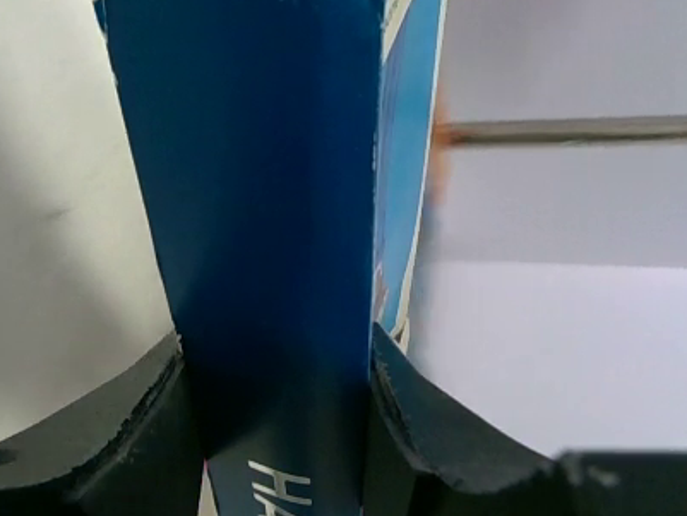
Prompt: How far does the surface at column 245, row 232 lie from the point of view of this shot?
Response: Depth: 9.4 cm.

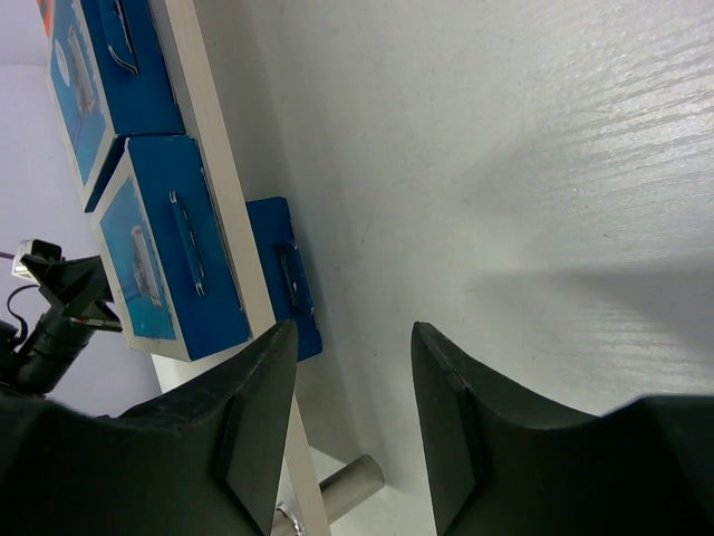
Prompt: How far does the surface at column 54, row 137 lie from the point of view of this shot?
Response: Depth: 78.8 cm.

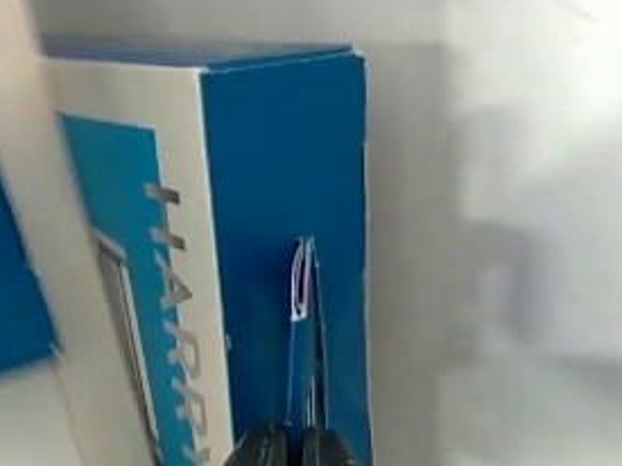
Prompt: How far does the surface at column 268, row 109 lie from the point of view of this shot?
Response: Depth: 14.6 cm.

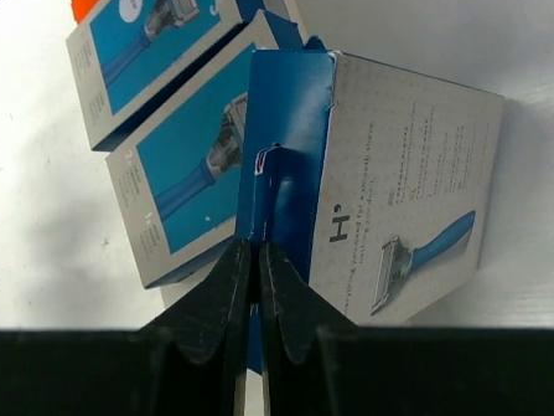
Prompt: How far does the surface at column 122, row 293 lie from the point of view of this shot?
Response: Depth: 54.9 cm.

